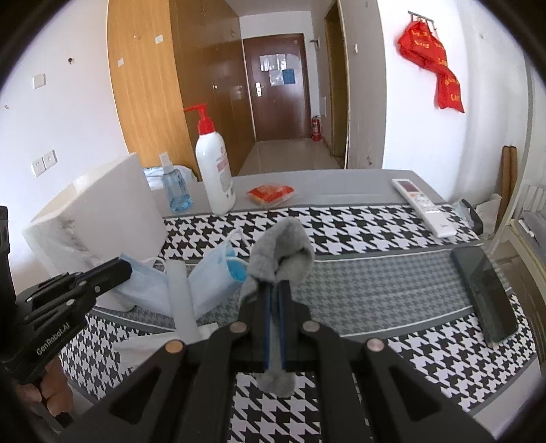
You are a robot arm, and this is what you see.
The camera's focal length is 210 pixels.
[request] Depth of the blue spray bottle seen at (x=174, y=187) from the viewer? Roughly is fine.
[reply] 15 inches
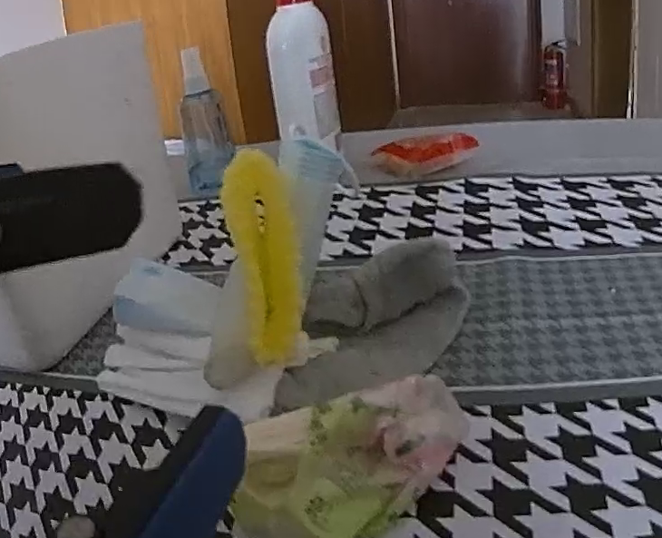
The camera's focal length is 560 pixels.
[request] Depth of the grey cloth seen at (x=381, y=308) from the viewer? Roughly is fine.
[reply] 9 inches
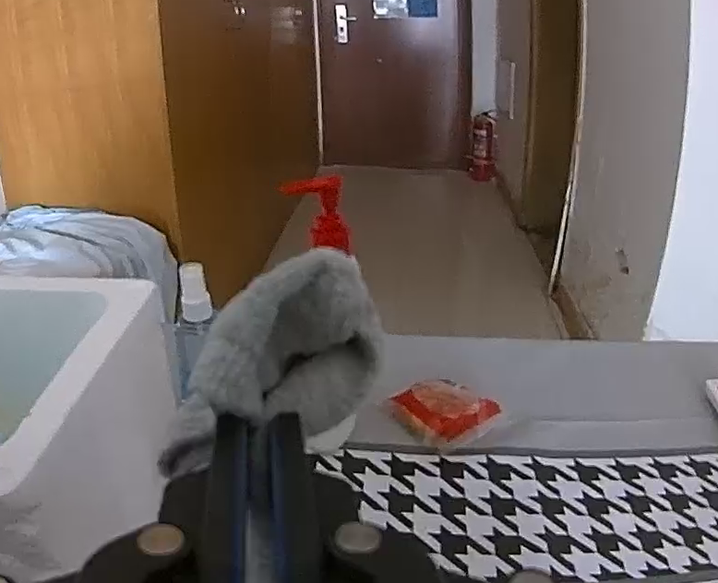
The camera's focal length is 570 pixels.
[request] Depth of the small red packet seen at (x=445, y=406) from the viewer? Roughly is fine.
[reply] 17 inches
